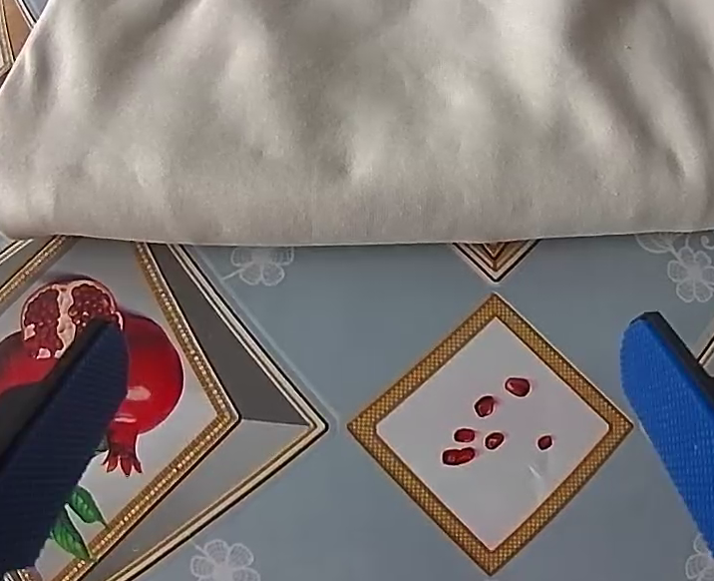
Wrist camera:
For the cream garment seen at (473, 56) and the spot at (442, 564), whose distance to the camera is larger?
the cream garment seen at (473, 56)

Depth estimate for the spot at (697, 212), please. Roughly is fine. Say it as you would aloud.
eight inches

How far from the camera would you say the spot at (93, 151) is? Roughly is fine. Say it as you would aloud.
eight inches

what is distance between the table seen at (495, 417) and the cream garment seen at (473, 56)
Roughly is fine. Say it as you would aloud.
five inches

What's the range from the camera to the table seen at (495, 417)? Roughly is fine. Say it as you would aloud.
eight inches

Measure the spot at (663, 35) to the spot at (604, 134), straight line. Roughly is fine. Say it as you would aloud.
three inches

